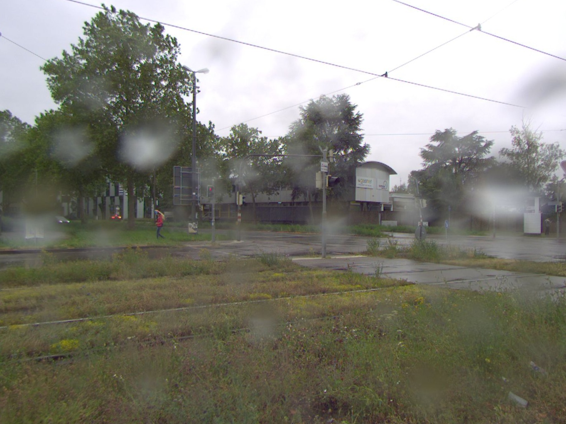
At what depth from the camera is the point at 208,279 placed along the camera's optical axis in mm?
8636

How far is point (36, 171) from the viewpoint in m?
37.9

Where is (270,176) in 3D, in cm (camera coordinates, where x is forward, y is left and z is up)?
(5595, 179, 464)

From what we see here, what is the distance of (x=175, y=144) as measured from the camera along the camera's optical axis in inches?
1254

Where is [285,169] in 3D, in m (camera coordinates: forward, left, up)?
(50.48, -0.27, 5.08)

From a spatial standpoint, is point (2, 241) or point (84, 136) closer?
point (2, 241)

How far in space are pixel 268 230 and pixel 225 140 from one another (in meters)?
19.1

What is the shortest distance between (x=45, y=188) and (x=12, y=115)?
106 ft

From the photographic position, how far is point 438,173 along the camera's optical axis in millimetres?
51024

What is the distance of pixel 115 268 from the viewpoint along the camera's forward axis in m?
9.60

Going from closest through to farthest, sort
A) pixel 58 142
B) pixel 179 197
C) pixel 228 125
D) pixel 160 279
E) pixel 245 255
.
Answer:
1. pixel 160 279
2. pixel 245 255
3. pixel 179 197
4. pixel 58 142
5. pixel 228 125

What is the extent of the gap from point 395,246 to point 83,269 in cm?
1118

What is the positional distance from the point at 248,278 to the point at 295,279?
48.8 inches

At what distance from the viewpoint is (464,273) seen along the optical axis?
10.4m

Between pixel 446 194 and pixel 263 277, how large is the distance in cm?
4744

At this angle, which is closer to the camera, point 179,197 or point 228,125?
point 179,197

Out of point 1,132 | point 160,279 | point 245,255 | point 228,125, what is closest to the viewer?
point 160,279

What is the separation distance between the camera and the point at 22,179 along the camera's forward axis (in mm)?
49330

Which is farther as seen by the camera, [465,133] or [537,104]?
[465,133]

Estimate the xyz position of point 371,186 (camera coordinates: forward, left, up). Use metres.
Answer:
(61.42, -13.13, 3.69)

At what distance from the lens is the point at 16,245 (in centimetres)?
1466

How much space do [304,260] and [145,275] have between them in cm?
510

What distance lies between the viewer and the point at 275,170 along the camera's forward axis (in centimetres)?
5734
